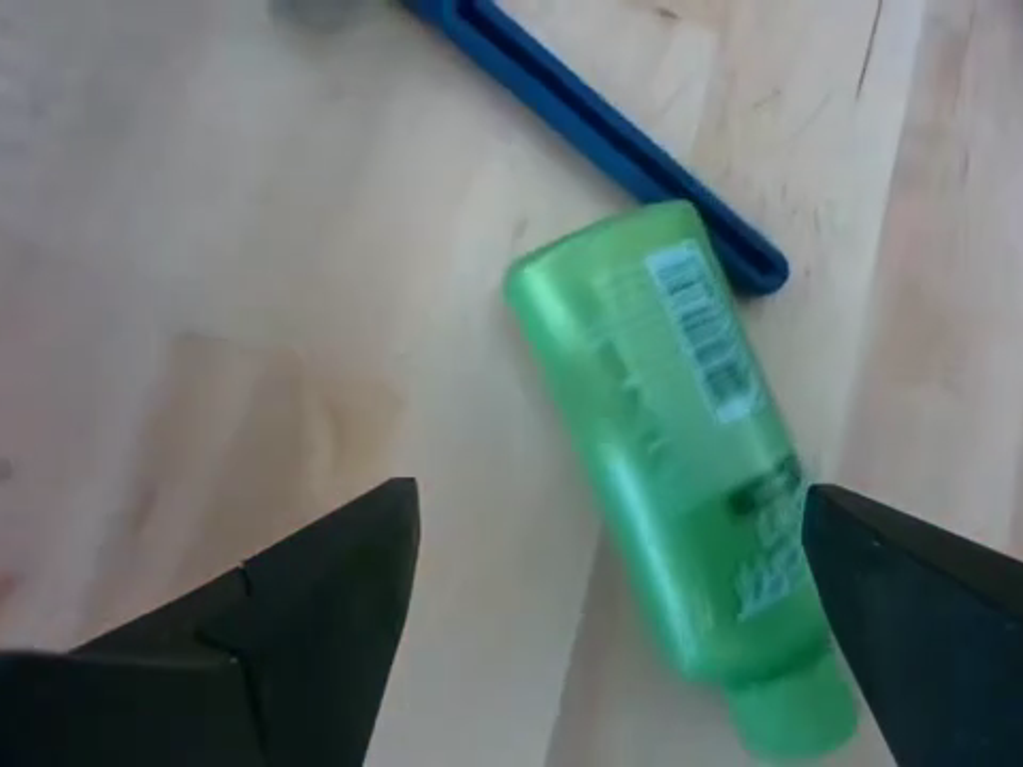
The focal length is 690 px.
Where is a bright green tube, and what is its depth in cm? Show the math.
Position in the image: (685, 457)
Edge pixels: (611, 530), (796, 452)
Apparent span = √((796 − 611)² + (530 − 452)²) = 201 px
Physical span ≈ 3.5 cm
Depth = focal length × physical span ÷ apparent span = 690 × 3.5 ÷ 201 = 12.0 cm
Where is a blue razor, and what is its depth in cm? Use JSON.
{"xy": [589, 133], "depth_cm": 13.9}
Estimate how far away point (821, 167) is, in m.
0.157
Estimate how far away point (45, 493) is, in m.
0.119
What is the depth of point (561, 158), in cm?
14.4
